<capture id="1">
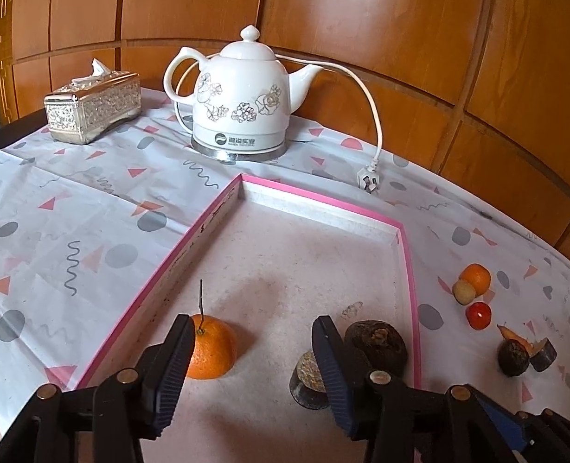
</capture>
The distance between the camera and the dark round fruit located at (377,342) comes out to 17.2 cm.
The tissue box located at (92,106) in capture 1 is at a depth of 36.5 cm.
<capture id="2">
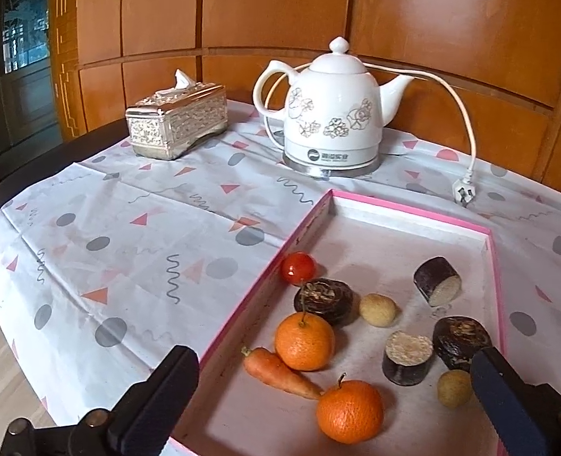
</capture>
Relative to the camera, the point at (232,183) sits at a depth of 44.8 cm.
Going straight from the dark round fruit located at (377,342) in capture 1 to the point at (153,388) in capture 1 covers 14.9 cm.
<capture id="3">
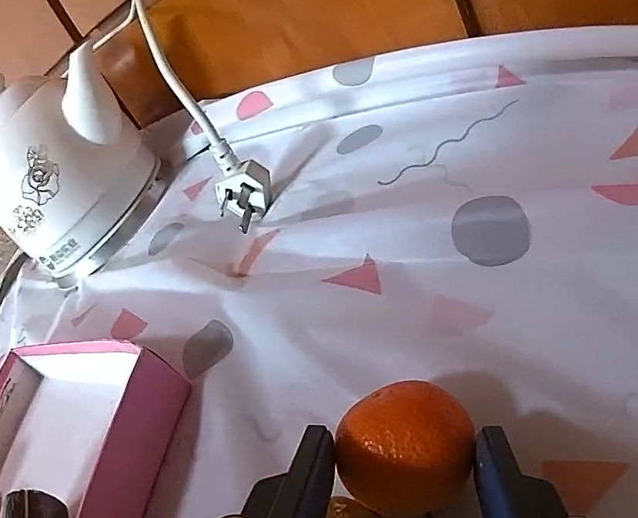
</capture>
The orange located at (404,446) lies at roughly 10.5 cm from the camera.
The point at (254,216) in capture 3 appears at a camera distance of 28.6 cm.
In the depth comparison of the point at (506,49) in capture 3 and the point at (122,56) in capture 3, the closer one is the point at (506,49) in capture 3.
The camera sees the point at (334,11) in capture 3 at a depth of 30.9 cm.
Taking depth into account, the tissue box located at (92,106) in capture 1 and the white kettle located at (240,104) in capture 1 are 26.6 cm apart.
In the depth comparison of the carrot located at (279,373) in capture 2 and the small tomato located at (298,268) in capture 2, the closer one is the carrot.
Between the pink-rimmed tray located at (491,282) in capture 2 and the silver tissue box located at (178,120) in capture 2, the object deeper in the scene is the silver tissue box.
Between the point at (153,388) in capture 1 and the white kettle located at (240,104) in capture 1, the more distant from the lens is the white kettle located at (240,104) in capture 1.
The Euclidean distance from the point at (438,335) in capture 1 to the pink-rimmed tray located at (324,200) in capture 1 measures 17.9 cm.
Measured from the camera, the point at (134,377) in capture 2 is 20.5 cm away.
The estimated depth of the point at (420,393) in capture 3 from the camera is 11.6 cm.
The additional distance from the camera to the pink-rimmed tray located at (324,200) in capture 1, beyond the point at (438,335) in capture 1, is 8.1 cm.
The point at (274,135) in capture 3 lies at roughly 34.6 cm from the camera.
